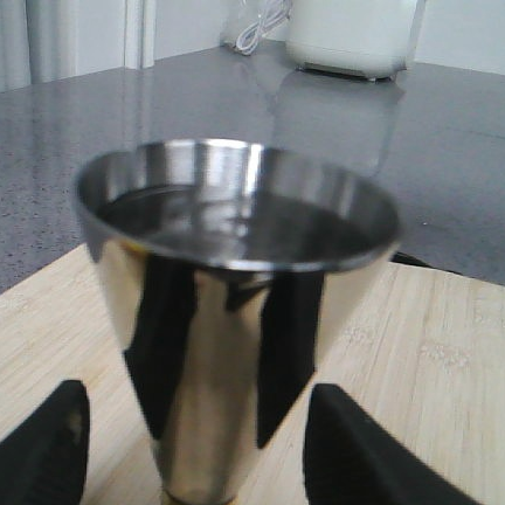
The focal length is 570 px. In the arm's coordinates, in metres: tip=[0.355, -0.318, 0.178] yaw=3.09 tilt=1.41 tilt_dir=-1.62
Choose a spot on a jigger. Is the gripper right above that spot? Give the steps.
Jigger: at (236, 250)
Going straight down, the gripper lands at: (199, 420)
Error right in the image ≈ 0.004 m
Error up in the image ≈ 0.002 m
Image right, in the arm's axes = (cos(yaw), sin(yaw)) = (cos(3.09), sin(3.09)) = (-0.999, 0.052)
Image up, in the arm's axes = (-sin(yaw), cos(yaw)) = (-0.052, -0.999)
Move = error right × image right + error up × image up = 0.004 × (-0.999, 0.052) + 0.002 × (-0.052, -0.999) = (-0.004, -0.002) m
Target = tip + move = (0.355, -0.318) + (-0.004, -0.002) = (0.351, -0.320) m
Distance to move = √((-0.004)² + (-0.002)²) = 0.004 m
Lined up (within 0.02 m)? 0.004 < 0.02, so yes
